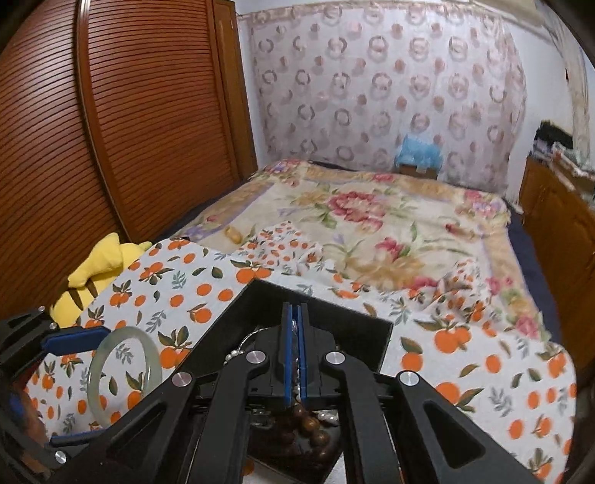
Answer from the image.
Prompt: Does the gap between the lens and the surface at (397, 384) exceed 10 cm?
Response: No.

